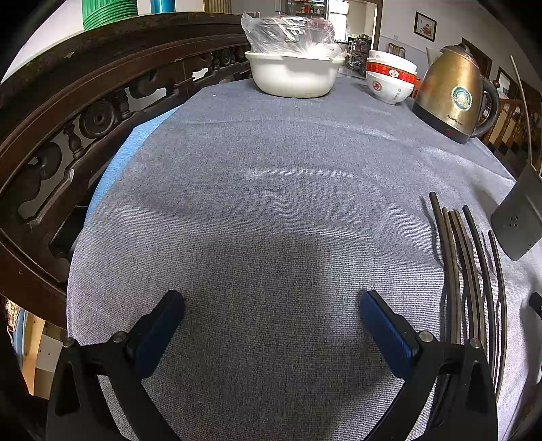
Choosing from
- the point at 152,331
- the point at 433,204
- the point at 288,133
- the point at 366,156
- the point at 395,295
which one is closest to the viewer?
the point at 152,331

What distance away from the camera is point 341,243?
0.133 m

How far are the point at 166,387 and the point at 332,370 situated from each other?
90 millimetres

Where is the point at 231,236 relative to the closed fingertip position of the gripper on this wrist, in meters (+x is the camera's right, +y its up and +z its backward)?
(-0.025, 0.032, -0.006)

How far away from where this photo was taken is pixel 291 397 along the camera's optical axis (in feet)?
0.263

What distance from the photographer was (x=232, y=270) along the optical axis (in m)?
0.122

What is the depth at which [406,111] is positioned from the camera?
12.74 inches

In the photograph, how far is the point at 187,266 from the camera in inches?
4.84

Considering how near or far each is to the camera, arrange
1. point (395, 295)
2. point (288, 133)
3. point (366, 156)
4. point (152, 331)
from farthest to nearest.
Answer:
point (288, 133)
point (366, 156)
point (395, 295)
point (152, 331)

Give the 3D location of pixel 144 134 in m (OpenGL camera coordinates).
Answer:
(-0.178, 0.137, -0.231)

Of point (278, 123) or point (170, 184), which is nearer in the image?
point (170, 184)

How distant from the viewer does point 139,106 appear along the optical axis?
0.265 m

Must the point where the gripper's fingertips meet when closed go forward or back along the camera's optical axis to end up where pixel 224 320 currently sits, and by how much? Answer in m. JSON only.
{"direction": "back", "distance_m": 0.026}

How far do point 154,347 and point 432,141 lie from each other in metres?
0.423

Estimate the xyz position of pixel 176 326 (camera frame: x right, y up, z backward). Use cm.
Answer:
(-4.9, -5.0, -9.3)

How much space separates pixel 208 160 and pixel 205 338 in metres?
0.157

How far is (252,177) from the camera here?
171 mm

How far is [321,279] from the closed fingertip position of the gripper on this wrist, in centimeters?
3.4

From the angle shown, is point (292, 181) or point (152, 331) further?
point (292, 181)

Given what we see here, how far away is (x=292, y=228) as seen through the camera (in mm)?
140

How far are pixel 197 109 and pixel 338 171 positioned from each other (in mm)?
246

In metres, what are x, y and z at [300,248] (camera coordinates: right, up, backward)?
(0.019, -0.010, -0.131)

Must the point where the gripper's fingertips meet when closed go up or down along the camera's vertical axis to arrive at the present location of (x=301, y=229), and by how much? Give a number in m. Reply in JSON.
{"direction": "up", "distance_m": 0.036}

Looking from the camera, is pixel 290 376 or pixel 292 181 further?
pixel 292 181

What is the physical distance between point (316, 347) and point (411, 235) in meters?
0.112

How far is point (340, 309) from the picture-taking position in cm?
10.7

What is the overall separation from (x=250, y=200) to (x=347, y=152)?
122 mm
